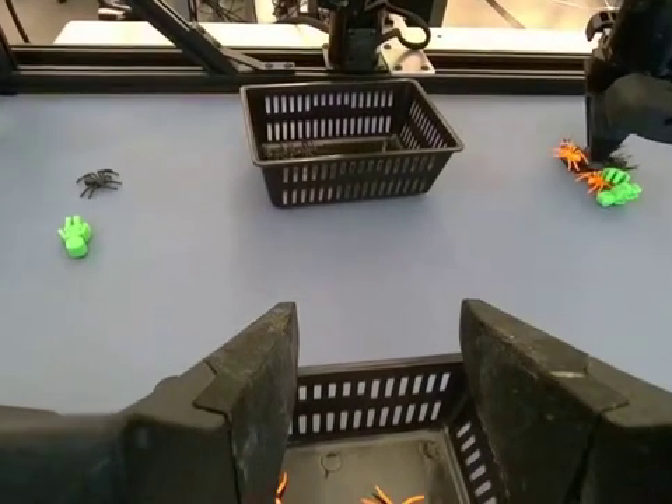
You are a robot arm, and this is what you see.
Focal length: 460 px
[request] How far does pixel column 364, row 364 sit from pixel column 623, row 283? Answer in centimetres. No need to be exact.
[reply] ~23 centimetres
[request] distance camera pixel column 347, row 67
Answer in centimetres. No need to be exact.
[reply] The camera is 47 centimetres from pixel column 347, row 67.
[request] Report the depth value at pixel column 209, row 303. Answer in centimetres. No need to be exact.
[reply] Depth: 29 centimetres.
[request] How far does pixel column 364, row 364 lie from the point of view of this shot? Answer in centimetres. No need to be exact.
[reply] 21 centimetres from the camera.
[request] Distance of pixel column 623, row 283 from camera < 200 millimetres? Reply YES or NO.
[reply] NO
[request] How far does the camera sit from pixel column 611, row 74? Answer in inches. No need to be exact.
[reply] About 15 inches from the camera.
